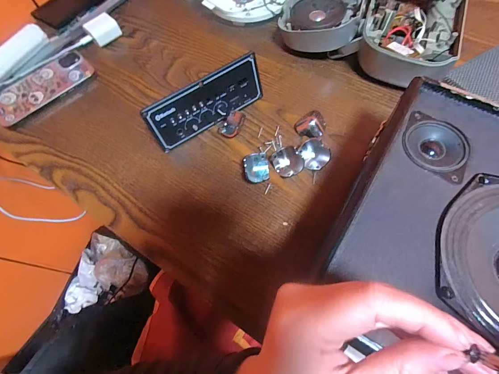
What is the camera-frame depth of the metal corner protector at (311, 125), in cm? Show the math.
Opposite edges: (294, 126), (325, 126)
True size across the view ≈ 3.9 cm
Size in the image = 325 - 294 = 31 px
Focal length ≈ 270 px
Depth = focal length * true size / size in the image = 270 * 3.9 / 31 = 34.0 cm
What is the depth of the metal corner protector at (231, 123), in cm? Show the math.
Opposite edges: (243, 112), (223, 136)
True size across the view ≈ 3.9 cm
Size in the image = sqrt((243 - 223)^2 + (136 - 112)^2) = 31 px
Depth = focal length * true size / size in the image = 270 * 3.9 / 31 = 34.0 cm
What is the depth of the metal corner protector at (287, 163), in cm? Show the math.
Opposite edges: (280, 148), (296, 175)
True size across the view ≈ 3.6 cm
Size in the image = sqrt((296 - 280)^2 + (175 - 148)^2) = 31 px
Depth = focal length * true size / size in the image = 270 * 3.6 / 31 = 31.4 cm
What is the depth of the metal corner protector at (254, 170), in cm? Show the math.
Opposite edges: (256, 152), (256, 183)
True size across the view ≈ 3.6 cm
Size in the image = 183 - 152 = 31 px
Depth = focal length * true size / size in the image = 270 * 3.6 / 31 = 31.4 cm
